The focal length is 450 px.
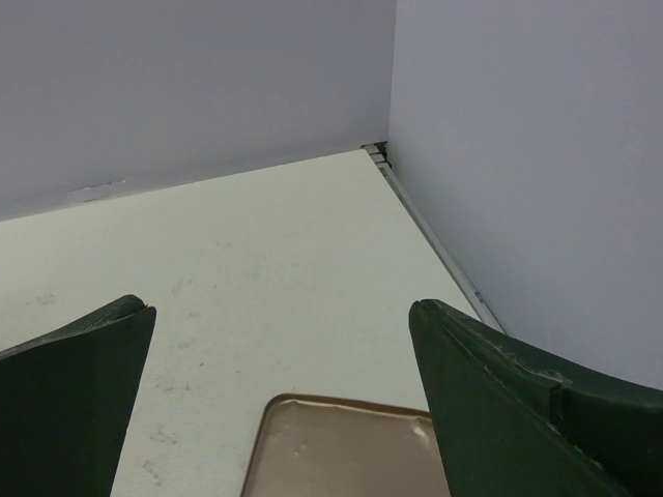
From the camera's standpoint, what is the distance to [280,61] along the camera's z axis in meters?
0.68

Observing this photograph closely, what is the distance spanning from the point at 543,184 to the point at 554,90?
0.293 feet

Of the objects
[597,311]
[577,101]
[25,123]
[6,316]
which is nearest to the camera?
[577,101]

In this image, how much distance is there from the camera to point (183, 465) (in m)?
0.40

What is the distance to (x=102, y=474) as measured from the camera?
0.11 meters

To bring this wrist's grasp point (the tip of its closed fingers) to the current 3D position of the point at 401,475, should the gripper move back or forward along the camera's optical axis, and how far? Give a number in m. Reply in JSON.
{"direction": "forward", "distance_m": 0.245}

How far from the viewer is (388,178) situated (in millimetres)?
739

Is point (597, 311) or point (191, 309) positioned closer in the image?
point (597, 311)

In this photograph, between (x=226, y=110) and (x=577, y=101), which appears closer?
(x=577, y=101)

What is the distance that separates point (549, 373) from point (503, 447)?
0.060ft

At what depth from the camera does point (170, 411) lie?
438 mm

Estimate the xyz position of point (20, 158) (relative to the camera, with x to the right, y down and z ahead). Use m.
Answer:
(-0.492, -0.142, 0.661)

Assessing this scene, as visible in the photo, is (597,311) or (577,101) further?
(597,311)

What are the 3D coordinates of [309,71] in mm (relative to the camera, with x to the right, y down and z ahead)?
(-36, -276, 702)

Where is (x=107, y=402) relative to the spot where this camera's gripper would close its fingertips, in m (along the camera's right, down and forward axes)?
(-0.040, 0.021, -0.039)

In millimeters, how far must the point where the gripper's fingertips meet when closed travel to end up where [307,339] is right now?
362

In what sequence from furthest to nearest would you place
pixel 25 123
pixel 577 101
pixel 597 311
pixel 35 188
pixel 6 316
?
pixel 35 188 → pixel 25 123 → pixel 6 316 → pixel 597 311 → pixel 577 101

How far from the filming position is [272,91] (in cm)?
70.8

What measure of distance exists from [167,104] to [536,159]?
0.52 meters

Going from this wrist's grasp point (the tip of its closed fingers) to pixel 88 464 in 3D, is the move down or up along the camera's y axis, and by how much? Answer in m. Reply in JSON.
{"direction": "down", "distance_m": 0.032}

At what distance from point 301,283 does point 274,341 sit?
9.2 centimetres

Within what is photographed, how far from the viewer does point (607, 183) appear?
0.39 metres

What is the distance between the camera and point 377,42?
70.2 cm

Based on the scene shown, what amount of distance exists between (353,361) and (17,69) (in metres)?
0.60

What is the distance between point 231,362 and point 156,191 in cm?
37.1

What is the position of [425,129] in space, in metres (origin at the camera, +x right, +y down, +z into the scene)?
(0.135, -0.173, 0.671)

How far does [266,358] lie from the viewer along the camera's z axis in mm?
482
